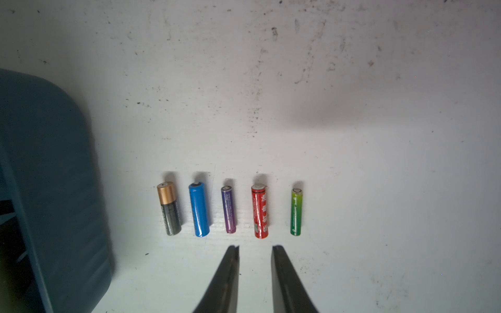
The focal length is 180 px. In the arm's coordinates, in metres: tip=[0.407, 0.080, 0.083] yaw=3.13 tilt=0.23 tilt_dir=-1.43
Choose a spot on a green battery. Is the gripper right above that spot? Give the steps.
Green battery: pixel (296, 203)
Spot straight below the gripper: (254, 199)
Offset right in the image ≈ 0.039 m
Offset up in the image ≈ -0.006 m
Image right, in the arm's axes = (cos(yaw), sin(yaw)) = (cos(3.13), sin(3.13)) = (-1.000, 0.012)
Image up, in the arm's axes = (-sin(yaw), cos(yaw)) = (-0.012, -1.000)
Move = offset right · image right + offset up · image up = 0.039 · (-1.000, 0.012) + (-0.006) · (-0.012, -1.000) = (-0.039, 0.006) m
Goal = tip + move = (0.407, 0.080) + (-0.039, 0.006) = (0.368, 0.086) m
Length of the move = √((-0.039)² + 0.006²) = 0.039 m
Lined up (within 0.02 m)? 0.039 ≥ 0.02, so no
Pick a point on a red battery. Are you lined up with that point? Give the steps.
Red battery: pixel (258, 189)
Spot straight below the gripper: (254, 199)
Offset right in the image ≈ 0.004 m
Offset up in the image ≈ 0.008 m
Image right, in the arm's axes = (cos(yaw), sin(yaw)) = (cos(3.13), sin(3.13)) = (-1.000, 0.012)
Image up, in the arm's axes = (-sin(yaw), cos(yaw)) = (-0.012, -1.000)
Move = offset right · image right + offset up · image up = 0.004 · (-1.000, 0.012) + 0.008 · (-0.012, -1.000) = (-0.004, -0.008) m
Goal = tip + move = (0.407, 0.080) + (-0.004, -0.008) = (0.403, 0.072) m
Length of the move = √((-0.004)² + (-0.008)²) = 0.009 m
Lined up (within 0.02 m)? 0.009 < 0.02, so yes
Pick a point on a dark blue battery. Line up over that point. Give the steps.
Dark blue battery: pixel (197, 193)
Spot straight below the gripper: (254, 199)
Offset right in the image ≈ -0.051 m
Offset up in the image ≈ 0.003 m
Image right, in the arm's axes = (cos(yaw), sin(yaw)) = (cos(3.13), sin(3.13)) = (-1.000, 0.012)
Image up, in the arm's axes = (-sin(yaw), cos(yaw)) = (-0.012, -1.000)
Move = offset right · image right + offset up · image up = -0.051 · (-1.000, 0.012) + 0.003 · (-0.012, -1.000) = (0.051, -0.004) m
Goal = tip + move = (0.407, 0.080) + (0.051, -0.004) = (0.458, 0.076) m
Length of the move = √(0.051² + (-0.004)²) = 0.051 m
Lined up before the move (within 0.02 m)? 0.051 ≥ 0.02, so no
